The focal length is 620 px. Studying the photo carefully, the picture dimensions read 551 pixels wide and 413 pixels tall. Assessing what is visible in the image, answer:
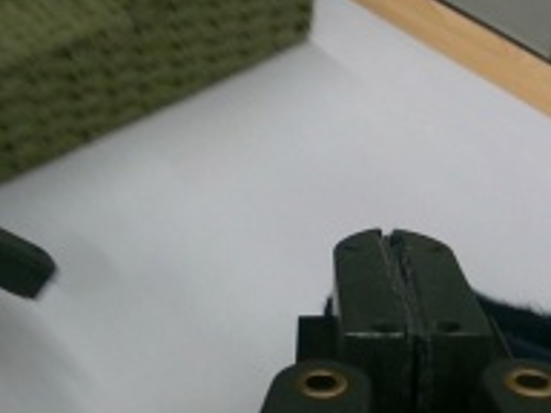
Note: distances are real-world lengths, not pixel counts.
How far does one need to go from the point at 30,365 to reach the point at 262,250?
0.413ft

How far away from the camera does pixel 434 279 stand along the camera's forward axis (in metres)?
0.091

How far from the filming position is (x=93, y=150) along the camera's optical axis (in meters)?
0.386

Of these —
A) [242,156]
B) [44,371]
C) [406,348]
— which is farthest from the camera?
[242,156]

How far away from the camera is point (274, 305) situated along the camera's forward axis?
31.6 cm

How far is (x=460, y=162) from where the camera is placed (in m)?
0.398

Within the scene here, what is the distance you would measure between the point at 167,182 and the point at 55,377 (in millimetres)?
130

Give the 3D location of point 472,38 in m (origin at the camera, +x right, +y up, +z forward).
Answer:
(0.173, 0.147, 0.540)

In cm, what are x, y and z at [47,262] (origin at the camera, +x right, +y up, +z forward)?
(-9.5, -2.4, 27.0)

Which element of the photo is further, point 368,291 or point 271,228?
point 271,228

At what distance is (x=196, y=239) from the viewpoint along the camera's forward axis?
34.3cm

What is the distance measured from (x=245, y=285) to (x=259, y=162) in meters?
0.093

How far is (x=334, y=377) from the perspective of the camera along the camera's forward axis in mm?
72

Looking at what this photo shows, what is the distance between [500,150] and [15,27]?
29.6 cm

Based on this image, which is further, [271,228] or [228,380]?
[271,228]

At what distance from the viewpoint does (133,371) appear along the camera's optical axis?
0.287m

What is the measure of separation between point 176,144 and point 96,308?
124 mm

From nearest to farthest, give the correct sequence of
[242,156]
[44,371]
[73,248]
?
1. [44,371]
2. [73,248]
3. [242,156]

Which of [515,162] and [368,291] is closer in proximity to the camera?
[368,291]

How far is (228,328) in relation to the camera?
12.01 inches

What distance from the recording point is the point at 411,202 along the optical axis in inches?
14.63

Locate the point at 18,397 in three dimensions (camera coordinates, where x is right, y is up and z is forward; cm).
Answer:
(-11.1, -8.3, 27.6)

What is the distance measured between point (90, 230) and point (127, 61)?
102 millimetres
